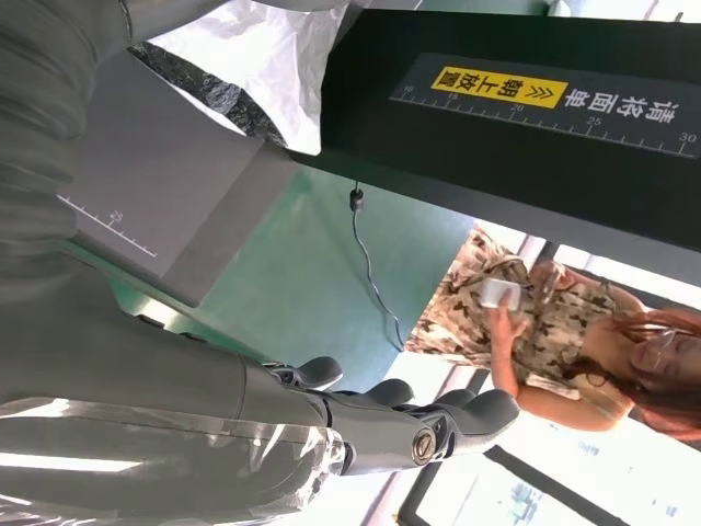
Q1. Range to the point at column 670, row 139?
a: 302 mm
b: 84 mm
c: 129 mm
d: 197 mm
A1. d

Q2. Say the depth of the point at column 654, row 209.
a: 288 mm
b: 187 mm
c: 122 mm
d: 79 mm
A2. b

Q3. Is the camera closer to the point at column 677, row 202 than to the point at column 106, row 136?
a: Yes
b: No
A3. a

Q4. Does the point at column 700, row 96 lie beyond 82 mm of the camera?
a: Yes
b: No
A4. a

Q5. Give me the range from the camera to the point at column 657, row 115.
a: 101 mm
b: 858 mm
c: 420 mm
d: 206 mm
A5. d

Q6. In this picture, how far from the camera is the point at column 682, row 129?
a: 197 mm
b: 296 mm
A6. a

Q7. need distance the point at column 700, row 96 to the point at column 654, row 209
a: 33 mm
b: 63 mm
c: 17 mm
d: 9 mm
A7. b

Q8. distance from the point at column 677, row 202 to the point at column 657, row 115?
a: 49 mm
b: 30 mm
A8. a

